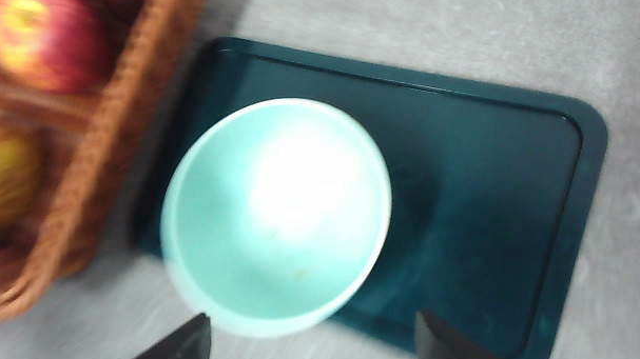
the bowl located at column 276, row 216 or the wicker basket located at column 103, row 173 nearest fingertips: bowl
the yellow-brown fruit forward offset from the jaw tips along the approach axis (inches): 7.6
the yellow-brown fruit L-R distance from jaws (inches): left by 7.9
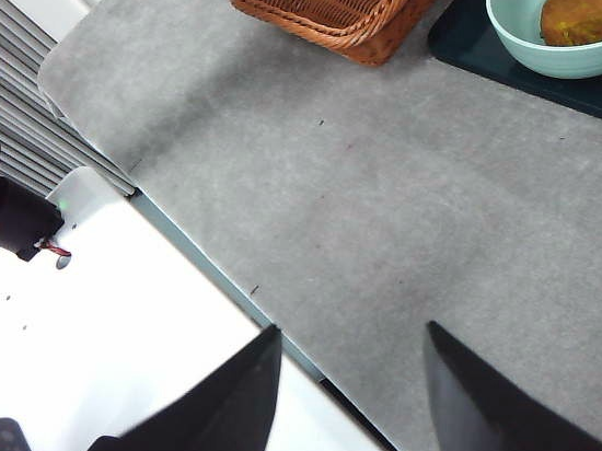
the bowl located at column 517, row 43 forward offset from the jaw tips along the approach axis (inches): 9.3
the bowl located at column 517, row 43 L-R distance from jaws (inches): right by 4.2
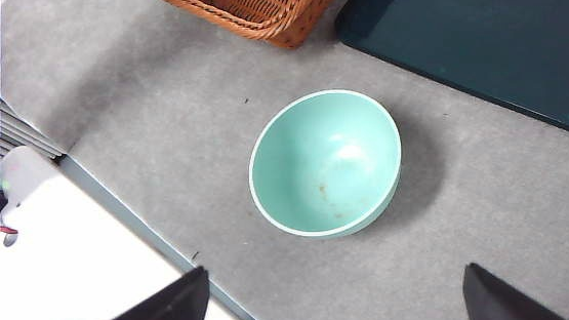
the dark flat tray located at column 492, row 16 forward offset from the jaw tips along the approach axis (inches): 12.8
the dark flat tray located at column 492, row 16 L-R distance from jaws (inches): right by 5.4
